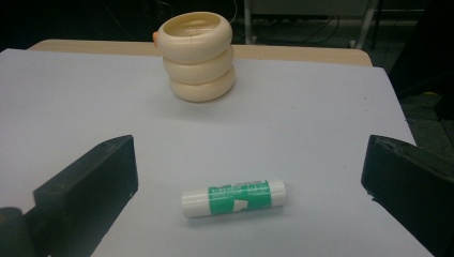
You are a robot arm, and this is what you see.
Estimate the actual length of the green-and-white glue stick seen at (232, 196). 10 centimeters
Planning a pinch grasp: is the green-and-white glue stick seen at (232, 196) narrower than the 4.5 centimeters finger gap? yes
